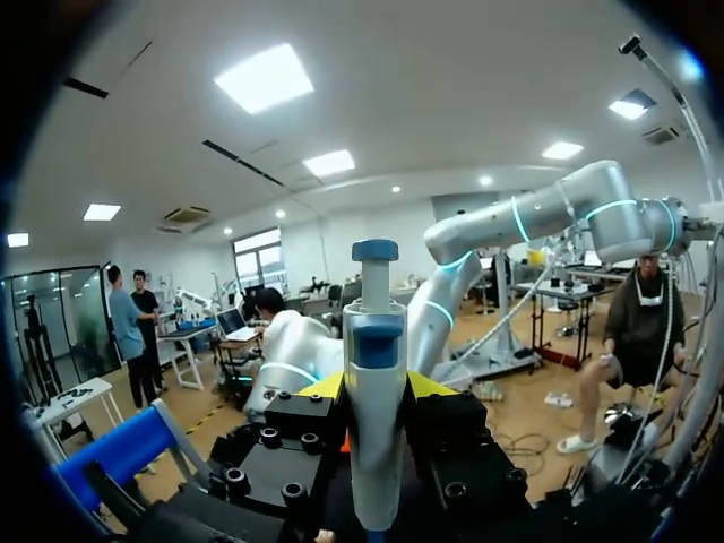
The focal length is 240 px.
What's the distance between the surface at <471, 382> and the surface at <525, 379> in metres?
0.65 meters
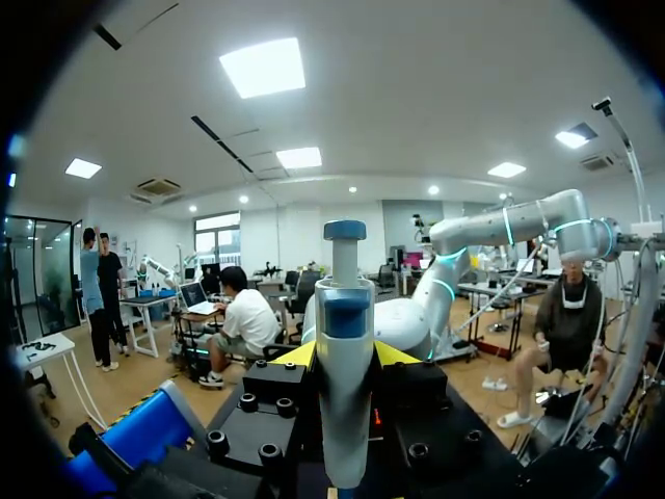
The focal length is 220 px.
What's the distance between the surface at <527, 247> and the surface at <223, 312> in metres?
5.41 meters
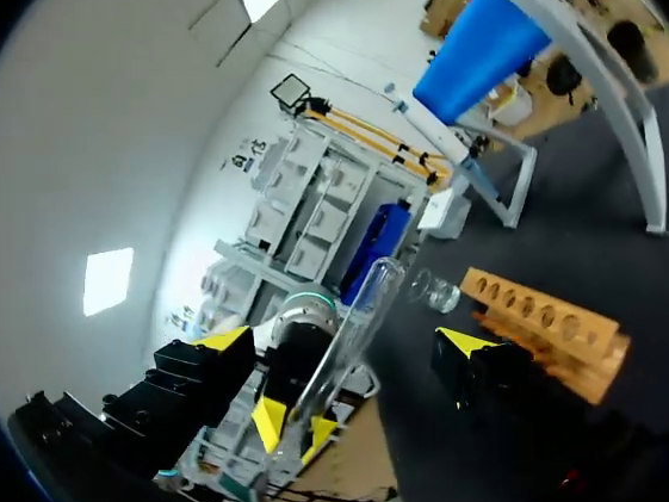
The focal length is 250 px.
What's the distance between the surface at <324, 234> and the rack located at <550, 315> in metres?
1.69 meters
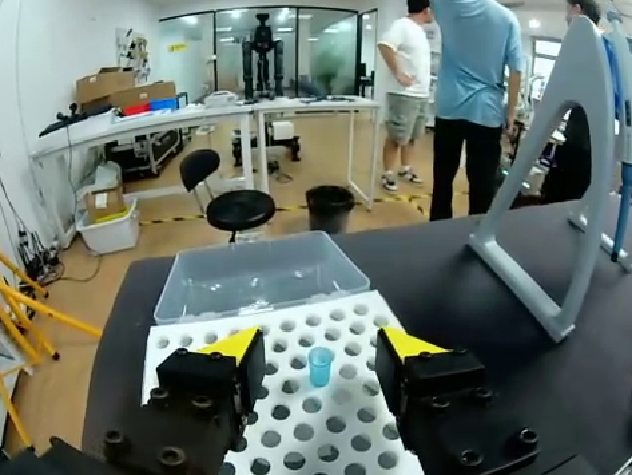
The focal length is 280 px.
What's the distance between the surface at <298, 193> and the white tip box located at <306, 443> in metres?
2.18 meters
